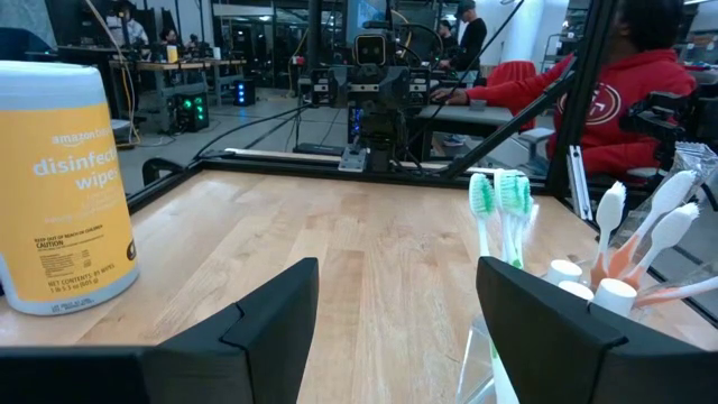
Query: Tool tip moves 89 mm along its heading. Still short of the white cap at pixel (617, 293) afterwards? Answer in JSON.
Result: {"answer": true}
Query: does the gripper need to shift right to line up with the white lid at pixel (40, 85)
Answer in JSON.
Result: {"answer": false}
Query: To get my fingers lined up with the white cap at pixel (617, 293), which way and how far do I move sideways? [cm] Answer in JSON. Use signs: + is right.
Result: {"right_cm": 16.6}
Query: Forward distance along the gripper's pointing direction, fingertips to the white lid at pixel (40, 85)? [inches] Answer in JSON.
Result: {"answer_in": 7.4}
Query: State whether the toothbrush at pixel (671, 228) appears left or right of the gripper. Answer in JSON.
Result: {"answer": "right"}
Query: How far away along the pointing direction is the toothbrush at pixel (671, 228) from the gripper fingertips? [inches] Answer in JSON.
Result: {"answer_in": 4.4}
